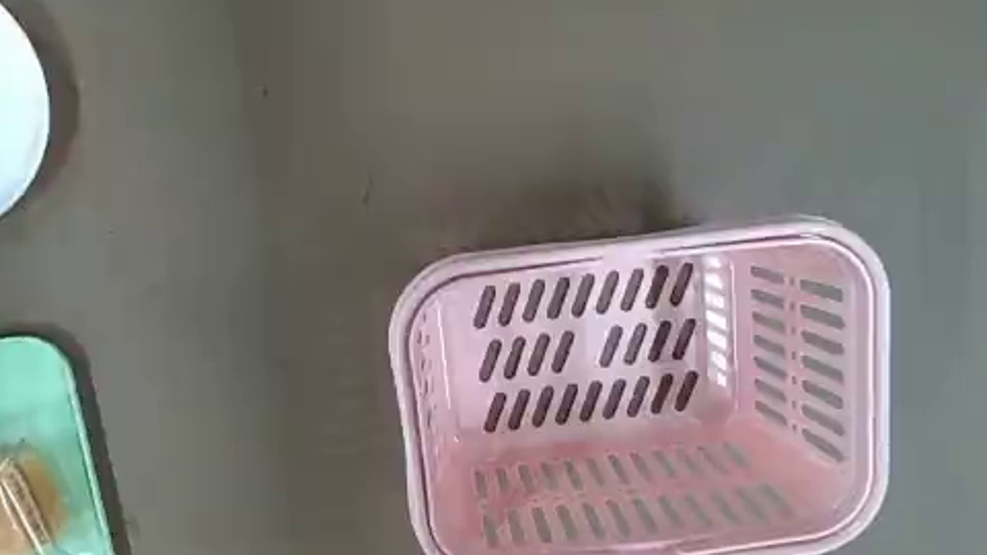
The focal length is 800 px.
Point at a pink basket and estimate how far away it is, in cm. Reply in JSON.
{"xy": [648, 403], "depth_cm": 60.1}
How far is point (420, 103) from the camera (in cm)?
56.4
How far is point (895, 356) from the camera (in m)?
0.589
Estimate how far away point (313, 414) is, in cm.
61.3
